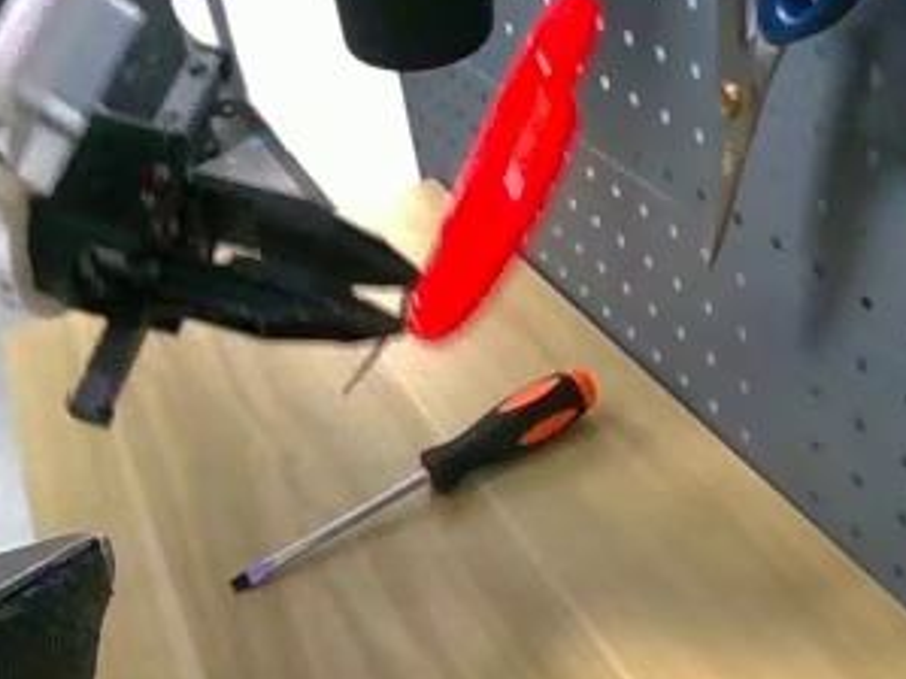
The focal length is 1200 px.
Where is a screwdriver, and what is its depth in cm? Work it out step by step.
Position in the image: (556, 401)
Edge pixels: (231, 585), (591, 385)
Span in pixels = sqrt((591 - 231)**2 + (585 - 385)**2) = 412 px
Physical span ~ 17.9 cm
Depth = focal length * physical span / span in pixels = 1200 * 17.9 / 412 = 52.1 cm
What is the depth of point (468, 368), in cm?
59.2
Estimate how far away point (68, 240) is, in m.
0.338
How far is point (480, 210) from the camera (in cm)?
32.2
